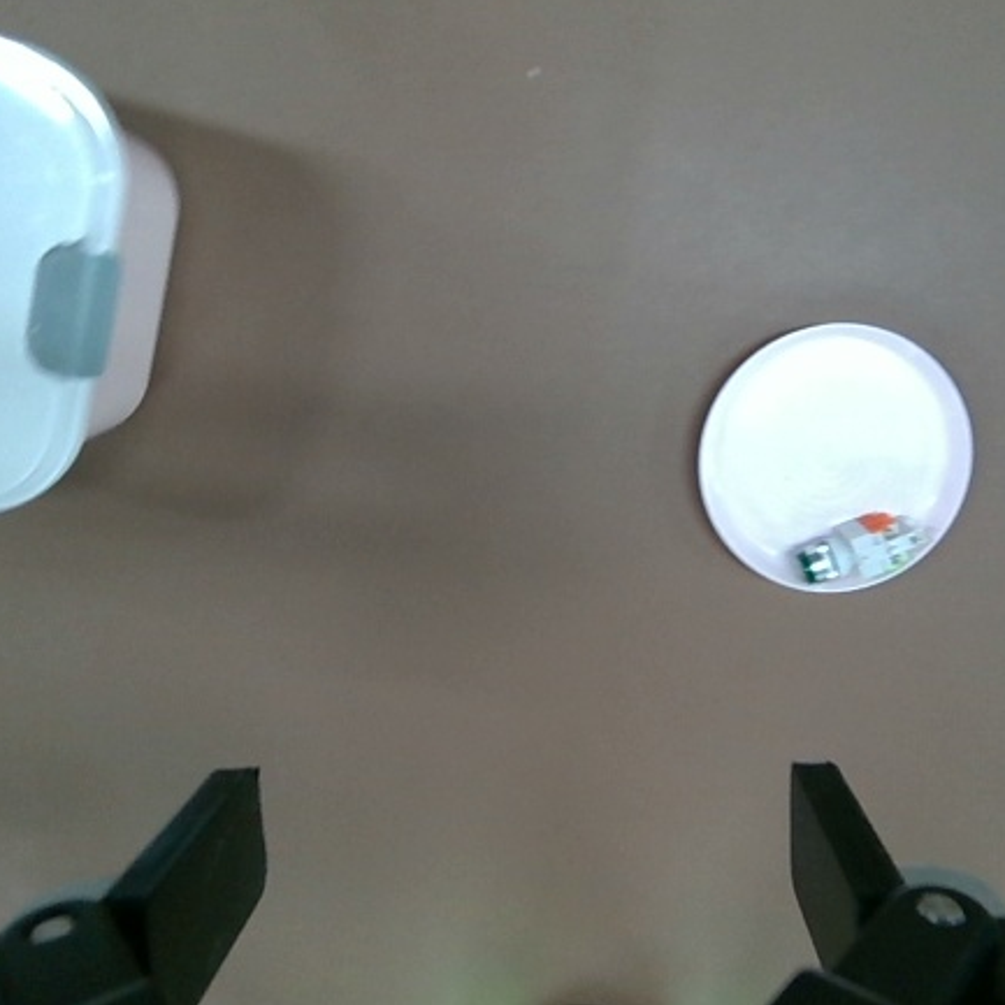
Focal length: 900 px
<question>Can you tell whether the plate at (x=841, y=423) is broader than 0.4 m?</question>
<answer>no</answer>
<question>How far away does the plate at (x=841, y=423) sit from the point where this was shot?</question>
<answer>61.6 cm</answer>
